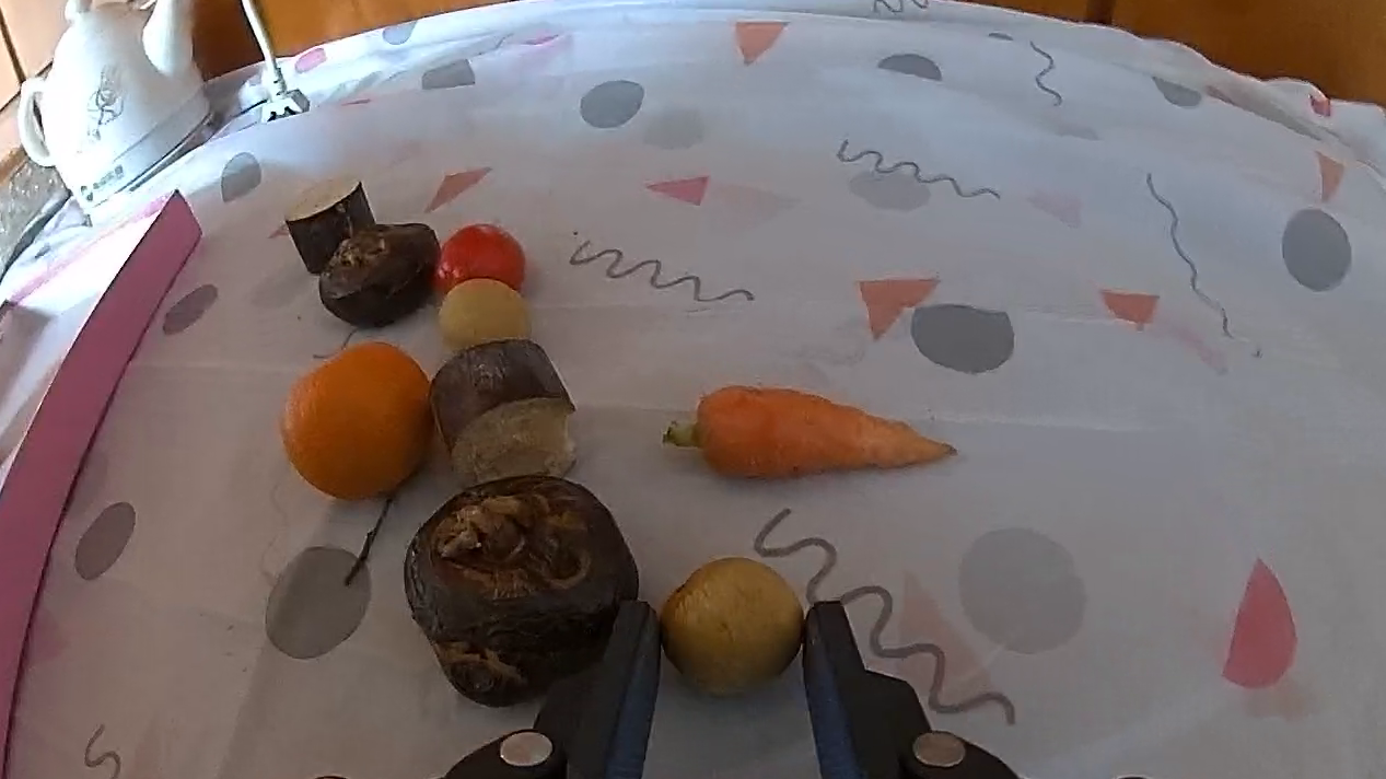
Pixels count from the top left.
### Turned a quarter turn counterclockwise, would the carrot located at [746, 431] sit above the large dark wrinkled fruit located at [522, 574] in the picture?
yes

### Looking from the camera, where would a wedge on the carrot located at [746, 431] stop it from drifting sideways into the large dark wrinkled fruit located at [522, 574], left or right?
left

